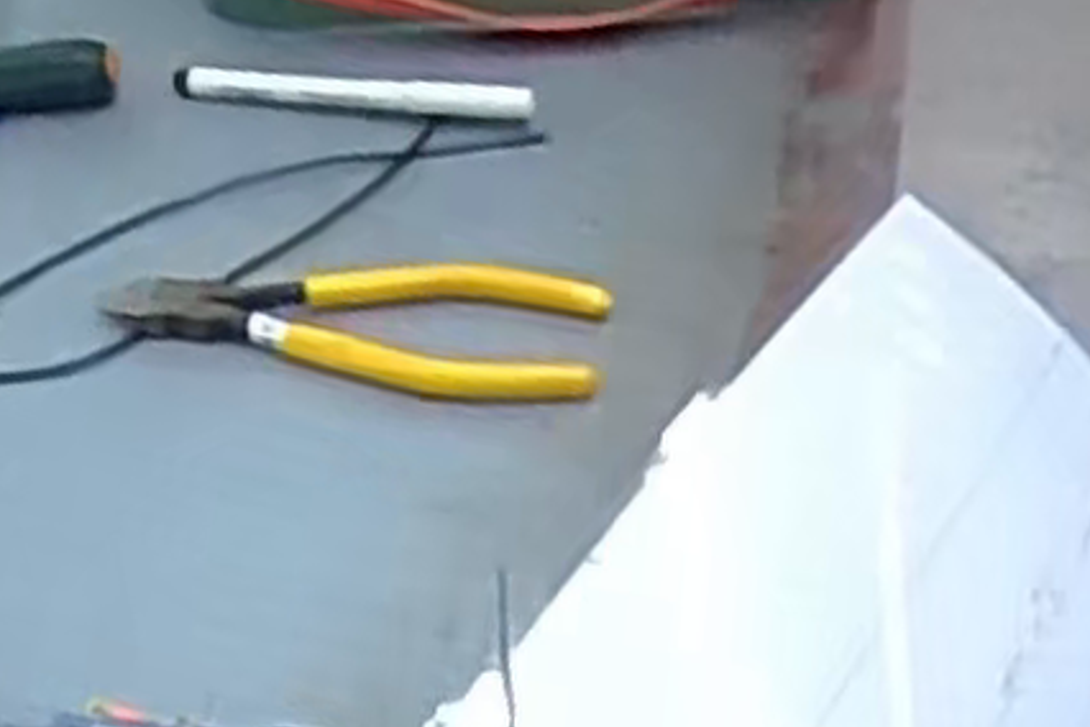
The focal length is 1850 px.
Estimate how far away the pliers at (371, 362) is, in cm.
60.0
